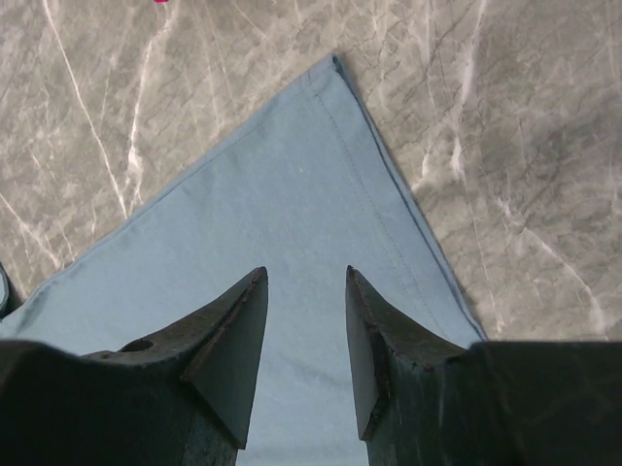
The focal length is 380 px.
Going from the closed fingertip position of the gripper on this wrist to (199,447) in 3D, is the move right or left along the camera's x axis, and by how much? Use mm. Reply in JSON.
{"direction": "left", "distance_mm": 18}

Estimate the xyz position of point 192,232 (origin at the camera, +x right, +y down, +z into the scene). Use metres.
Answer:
(-0.089, 0.001, 0.268)

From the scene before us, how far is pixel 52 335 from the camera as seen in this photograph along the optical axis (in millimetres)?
362

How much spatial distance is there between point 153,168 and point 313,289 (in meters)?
0.14

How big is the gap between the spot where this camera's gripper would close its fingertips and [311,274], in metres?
0.09

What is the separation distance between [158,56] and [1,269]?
0.28 meters

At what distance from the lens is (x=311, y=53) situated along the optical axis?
0.681 ft

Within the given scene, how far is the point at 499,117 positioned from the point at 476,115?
0.01 metres

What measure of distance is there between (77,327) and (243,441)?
31.2cm

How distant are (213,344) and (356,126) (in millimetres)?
159

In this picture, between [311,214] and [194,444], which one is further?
[311,214]

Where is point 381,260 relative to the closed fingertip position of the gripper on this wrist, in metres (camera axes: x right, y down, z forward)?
(0.042, -0.001, 0.074)

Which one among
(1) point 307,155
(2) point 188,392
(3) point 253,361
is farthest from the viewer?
(1) point 307,155

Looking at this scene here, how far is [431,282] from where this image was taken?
0.707ft

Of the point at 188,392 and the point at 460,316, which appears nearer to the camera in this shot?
the point at 188,392

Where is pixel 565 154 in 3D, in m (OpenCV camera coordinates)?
(0.115, -0.036, 0.177)

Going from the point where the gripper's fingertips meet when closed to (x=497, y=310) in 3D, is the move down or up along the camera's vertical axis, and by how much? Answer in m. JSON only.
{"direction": "down", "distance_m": 0.025}

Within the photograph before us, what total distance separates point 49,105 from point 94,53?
0.06 metres

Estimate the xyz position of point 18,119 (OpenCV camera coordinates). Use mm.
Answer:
(-241, -90, 304)

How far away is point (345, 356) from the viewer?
24.8 cm

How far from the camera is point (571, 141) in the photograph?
17.5 cm

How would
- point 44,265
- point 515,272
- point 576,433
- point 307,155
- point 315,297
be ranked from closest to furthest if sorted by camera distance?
point 576,433, point 515,272, point 307,155, point 315,297, point 44,265

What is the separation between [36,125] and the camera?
29.8 centimetres

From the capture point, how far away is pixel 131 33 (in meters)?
0.24

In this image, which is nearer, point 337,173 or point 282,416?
point 337,173

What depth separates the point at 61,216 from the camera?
315 mm

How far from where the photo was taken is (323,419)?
26.9 centimetres
